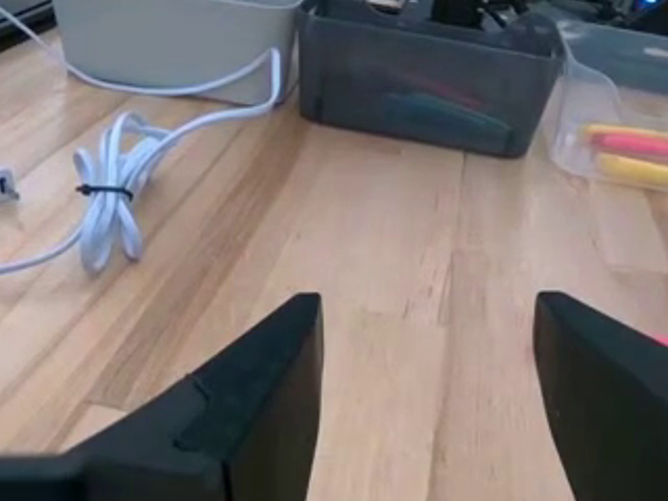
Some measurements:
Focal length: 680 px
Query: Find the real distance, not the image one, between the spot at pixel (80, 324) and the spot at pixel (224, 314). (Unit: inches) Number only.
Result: 2.5
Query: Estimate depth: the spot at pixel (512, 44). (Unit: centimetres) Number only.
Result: 55.7
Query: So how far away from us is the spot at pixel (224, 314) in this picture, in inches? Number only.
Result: 12.9
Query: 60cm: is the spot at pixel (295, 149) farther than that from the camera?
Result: no
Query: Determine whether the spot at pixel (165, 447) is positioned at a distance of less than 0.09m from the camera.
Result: yes
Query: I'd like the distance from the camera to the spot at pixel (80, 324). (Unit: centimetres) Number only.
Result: 31.1
